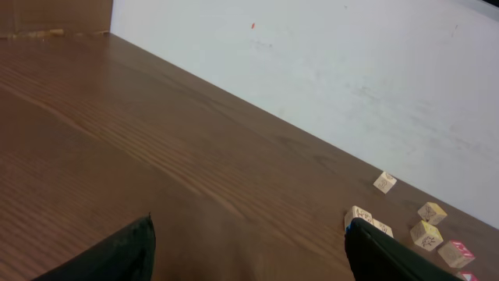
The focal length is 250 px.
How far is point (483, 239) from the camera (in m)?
0.521
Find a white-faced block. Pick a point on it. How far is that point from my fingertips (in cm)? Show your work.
Where the fingertips would meet: pixel (248, 230), depth: about 9.5 cm
White-faced block: pixel (425, 233), depth: about 40.9 cm
Forward = object depth - fingertip depth = 40.9 - 9.5 = 31.4 cm
Right of the fingertips: about 28.5 cm
Down from the fingertips: about 11.7 cm
Distance = sqrt(forward^2 + right^2 + down^2) = sqrt(31.4^2 + 28.5^2 + 11.7^2) = 44.0 cm
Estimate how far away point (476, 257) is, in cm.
45.8
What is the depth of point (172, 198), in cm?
31.0
